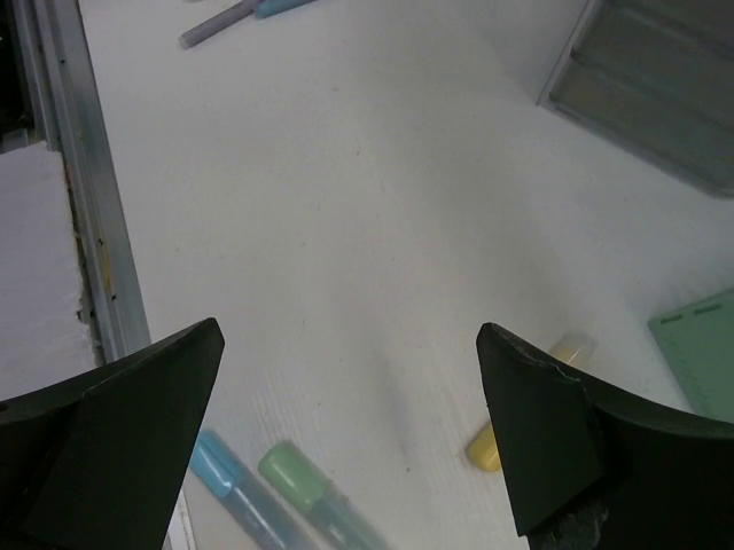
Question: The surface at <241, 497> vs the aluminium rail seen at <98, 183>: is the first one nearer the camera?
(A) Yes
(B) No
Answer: A

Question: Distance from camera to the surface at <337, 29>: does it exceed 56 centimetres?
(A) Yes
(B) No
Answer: B

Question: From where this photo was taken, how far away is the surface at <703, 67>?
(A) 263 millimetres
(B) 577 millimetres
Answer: A

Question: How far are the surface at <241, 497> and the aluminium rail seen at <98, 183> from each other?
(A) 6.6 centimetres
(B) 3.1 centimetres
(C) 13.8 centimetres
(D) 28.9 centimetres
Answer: D

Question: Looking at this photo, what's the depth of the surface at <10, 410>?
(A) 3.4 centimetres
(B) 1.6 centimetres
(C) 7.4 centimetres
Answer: C

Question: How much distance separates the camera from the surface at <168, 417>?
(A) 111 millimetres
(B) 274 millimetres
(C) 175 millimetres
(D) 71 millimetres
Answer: A

